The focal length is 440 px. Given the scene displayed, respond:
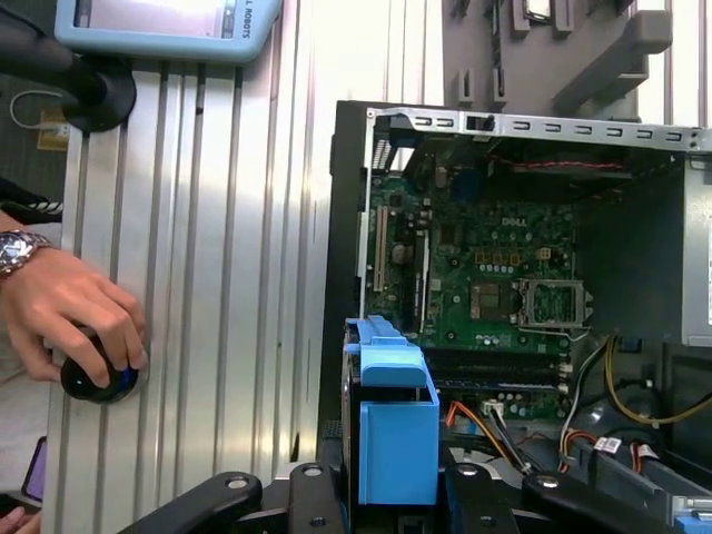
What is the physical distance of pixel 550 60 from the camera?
0.480 metres

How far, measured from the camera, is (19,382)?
0.656m

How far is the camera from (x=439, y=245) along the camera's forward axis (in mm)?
456

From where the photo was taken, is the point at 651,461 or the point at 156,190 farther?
the point at 156,190

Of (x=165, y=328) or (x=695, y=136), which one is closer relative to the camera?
(x=695, y=136)

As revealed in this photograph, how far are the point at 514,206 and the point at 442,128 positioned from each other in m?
0.193

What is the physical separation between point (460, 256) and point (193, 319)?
0.941 ft

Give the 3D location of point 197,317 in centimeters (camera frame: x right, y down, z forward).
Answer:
(-16.4, 4.8, 46.4)

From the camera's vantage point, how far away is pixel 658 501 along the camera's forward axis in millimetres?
318

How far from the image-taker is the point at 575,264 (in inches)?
18.21

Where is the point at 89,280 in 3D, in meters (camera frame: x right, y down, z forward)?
(-0.255, 0.008, 0.423)

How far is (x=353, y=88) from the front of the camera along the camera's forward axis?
48.2 cm

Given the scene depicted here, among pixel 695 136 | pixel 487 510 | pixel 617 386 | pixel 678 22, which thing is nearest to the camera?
pixel 487 510

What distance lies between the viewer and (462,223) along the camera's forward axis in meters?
0.457

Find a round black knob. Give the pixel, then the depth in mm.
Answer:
(81,385), 406 mm

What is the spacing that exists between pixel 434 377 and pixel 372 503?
0.337m

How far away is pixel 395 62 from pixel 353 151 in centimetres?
24.3

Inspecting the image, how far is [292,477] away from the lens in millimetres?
110
